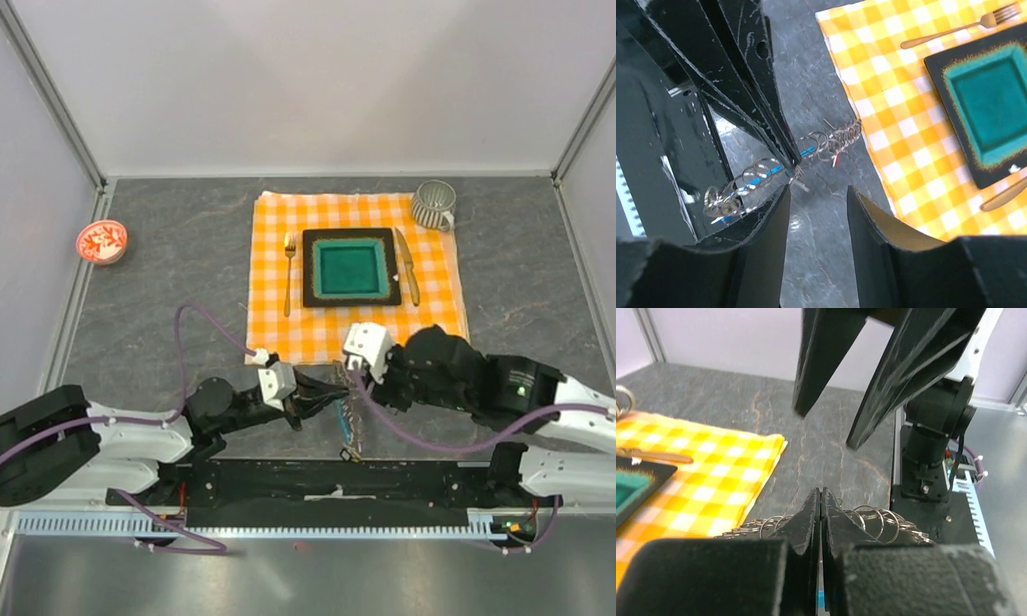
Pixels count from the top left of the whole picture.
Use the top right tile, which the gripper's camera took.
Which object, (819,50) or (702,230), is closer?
(702,230)

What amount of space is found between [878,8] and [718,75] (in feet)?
1.120

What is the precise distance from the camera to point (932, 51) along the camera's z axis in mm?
399

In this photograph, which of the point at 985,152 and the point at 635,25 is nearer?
the point at 635,25

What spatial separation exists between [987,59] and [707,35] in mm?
430

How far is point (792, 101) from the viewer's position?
361 millimetres

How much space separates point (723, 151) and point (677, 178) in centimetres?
6.5

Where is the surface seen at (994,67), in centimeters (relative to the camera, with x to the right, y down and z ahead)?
(27.5, -13.7, 40.4)

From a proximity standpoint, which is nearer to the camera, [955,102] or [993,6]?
[955,102]

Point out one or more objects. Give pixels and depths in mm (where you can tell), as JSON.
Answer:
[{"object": "red tag", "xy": [835, 161], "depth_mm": 361}, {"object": "keyring", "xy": [830, 142]}]

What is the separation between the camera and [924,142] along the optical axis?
380 mm

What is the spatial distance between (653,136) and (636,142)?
0.021m

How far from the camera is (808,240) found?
34.7 centimetres

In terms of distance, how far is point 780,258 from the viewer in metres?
0.112

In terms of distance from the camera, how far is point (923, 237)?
0.249 feet

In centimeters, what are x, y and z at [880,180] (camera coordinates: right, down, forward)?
(8.5, 3.9, 36.9)

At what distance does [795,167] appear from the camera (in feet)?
0.597

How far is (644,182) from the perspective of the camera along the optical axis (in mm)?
318
